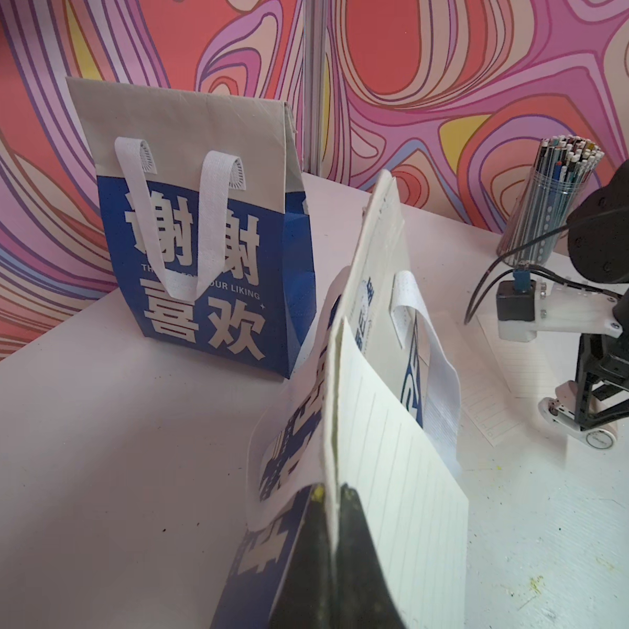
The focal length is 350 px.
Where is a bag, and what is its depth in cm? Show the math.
Location: (199, 180)
Opposite edges: (178, 90), (223, 356)
Size in the image = sqrt((223 - 178)**2 + (356 - 90)**2) = 270 px
Real size ~ 24.8 cm
Distance = focal length * real size / size in the image = 350 * 24.8 / 270 = 32.1 cm
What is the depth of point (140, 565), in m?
0.286
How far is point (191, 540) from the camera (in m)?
0.300
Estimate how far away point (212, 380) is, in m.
0.416
